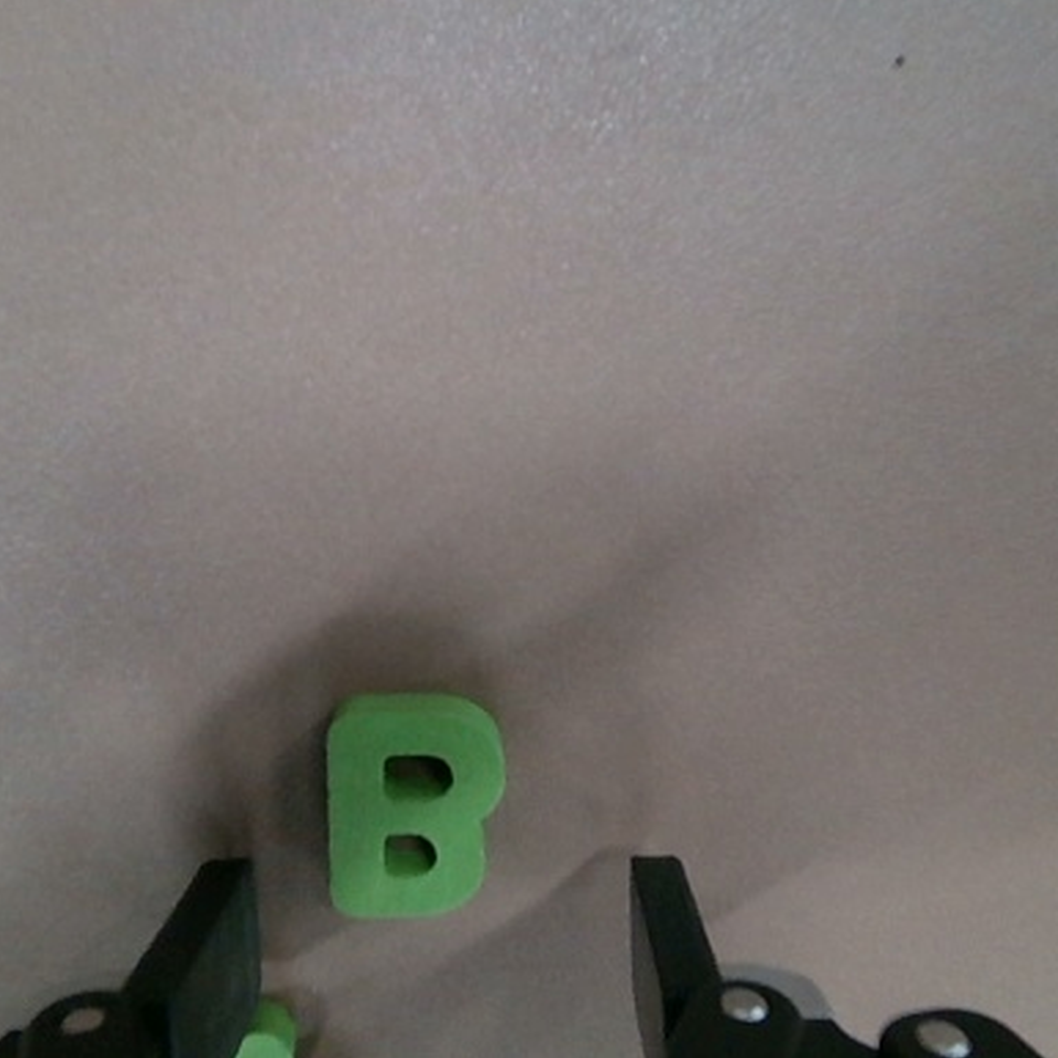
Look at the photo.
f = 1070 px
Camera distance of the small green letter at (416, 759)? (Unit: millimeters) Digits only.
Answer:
154
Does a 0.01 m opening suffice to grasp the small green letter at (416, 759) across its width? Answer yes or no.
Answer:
No
